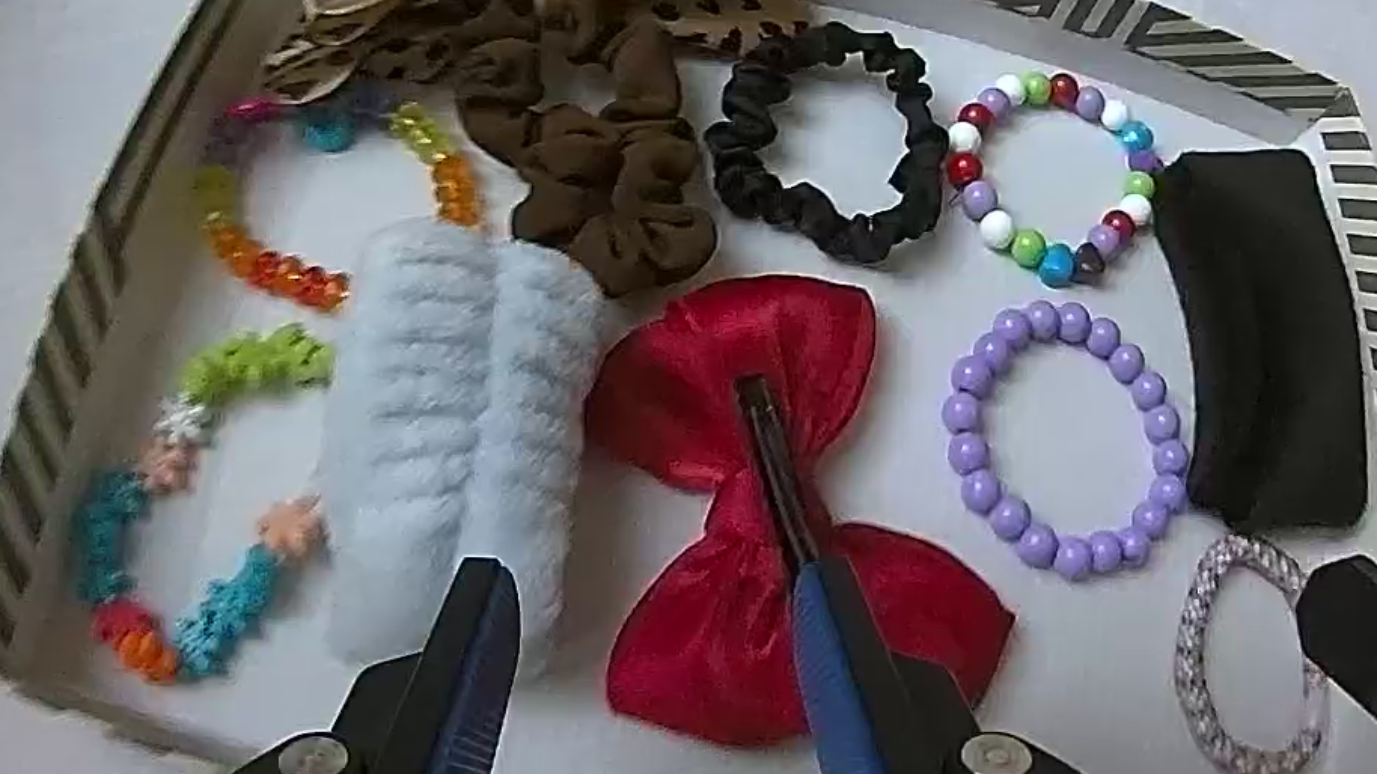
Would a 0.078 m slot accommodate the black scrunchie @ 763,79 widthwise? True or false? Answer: True
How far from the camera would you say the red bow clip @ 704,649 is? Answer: It's about 0.17 m away.
